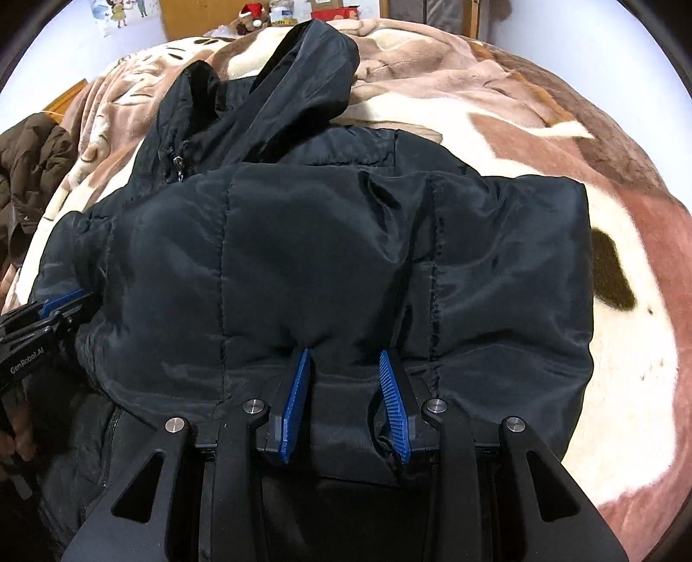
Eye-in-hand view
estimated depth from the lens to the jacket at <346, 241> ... 4.1 inches
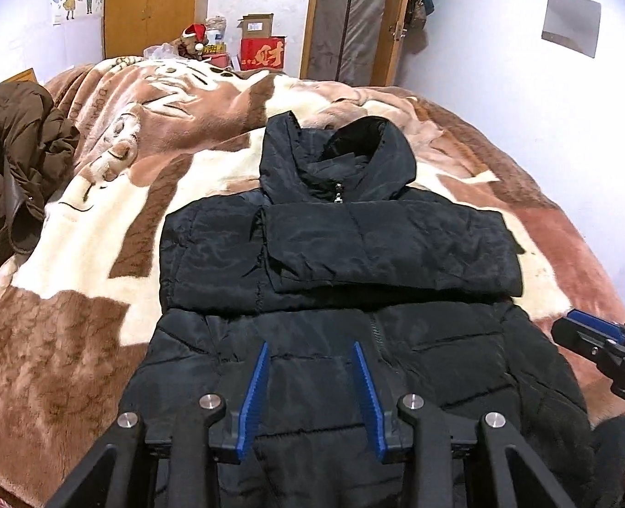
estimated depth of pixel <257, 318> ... 10.6 inches
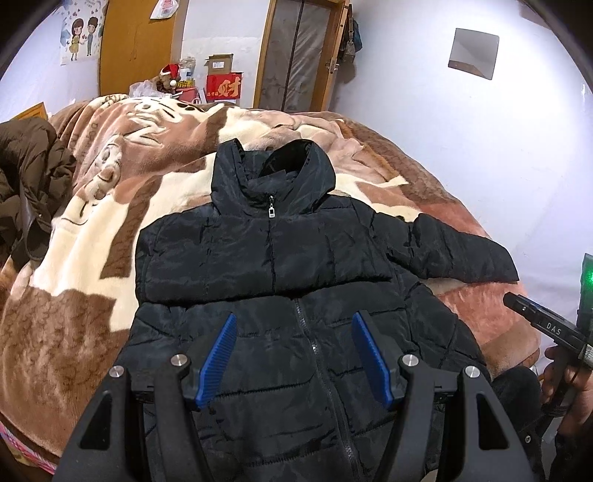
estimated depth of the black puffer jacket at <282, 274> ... 12.6 inches
